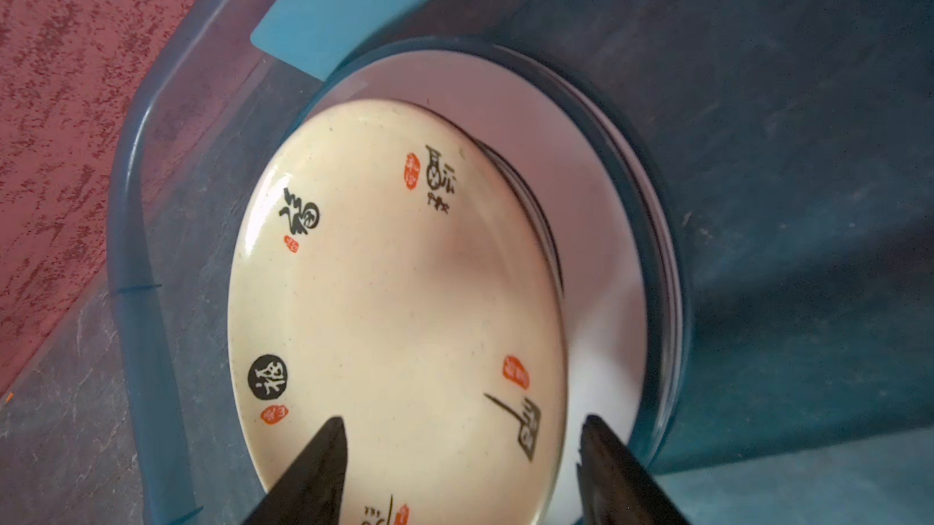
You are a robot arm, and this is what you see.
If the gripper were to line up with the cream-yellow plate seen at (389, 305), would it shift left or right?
left
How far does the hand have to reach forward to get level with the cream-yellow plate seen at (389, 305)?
0.054 m
